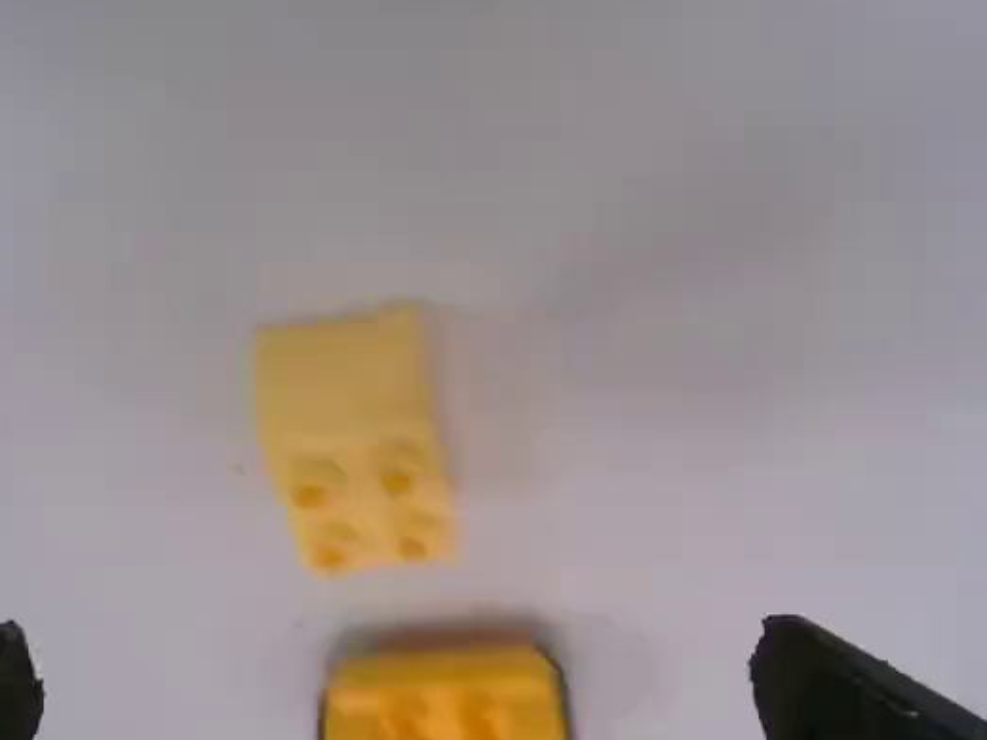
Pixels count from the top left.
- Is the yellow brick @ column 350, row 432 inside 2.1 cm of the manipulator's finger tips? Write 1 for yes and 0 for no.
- 0
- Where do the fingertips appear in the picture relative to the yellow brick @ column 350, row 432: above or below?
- below
